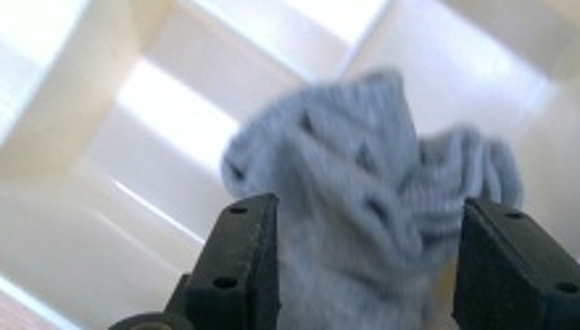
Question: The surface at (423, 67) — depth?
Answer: 17.7cm

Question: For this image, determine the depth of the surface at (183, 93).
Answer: 18.2cm

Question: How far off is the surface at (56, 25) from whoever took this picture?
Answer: 18.6cm

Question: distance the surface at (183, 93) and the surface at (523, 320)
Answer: 13.4cm

